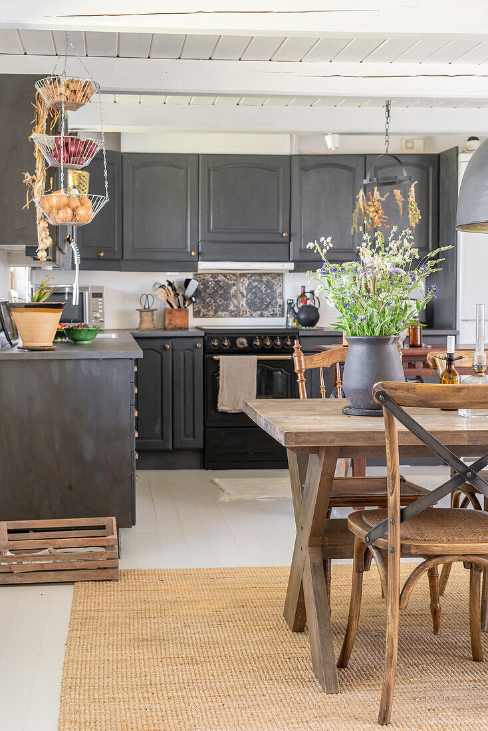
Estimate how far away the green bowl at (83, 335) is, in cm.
439.8
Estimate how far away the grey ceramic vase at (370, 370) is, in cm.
242.8
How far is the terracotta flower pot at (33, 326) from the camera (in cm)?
373.4
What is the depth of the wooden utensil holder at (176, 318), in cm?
597.7
